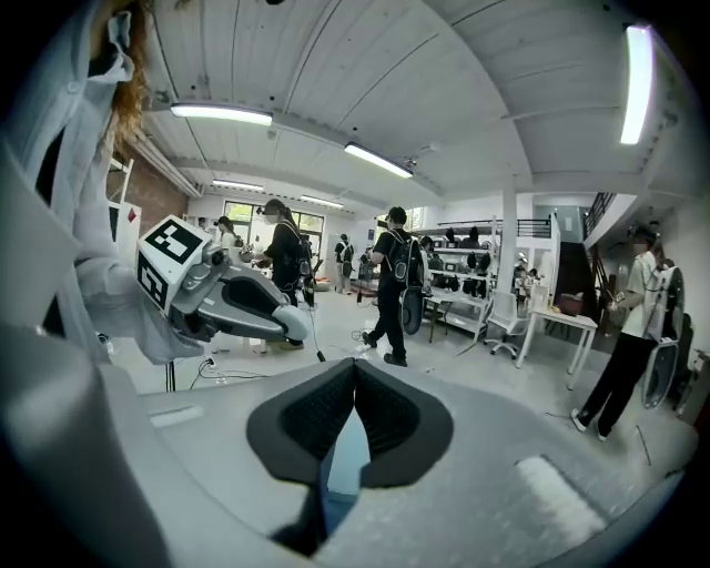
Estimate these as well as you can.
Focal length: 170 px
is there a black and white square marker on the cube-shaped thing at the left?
yes, there is
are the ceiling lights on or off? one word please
on
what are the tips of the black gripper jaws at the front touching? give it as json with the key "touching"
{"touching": "each other"}
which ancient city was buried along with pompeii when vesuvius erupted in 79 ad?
herculaneum was also buried by the eruption.
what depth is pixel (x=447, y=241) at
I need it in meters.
2.67
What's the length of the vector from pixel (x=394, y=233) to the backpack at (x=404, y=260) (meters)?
0.27
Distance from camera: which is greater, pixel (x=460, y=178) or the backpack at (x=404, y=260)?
pixel (x=460, y=178)
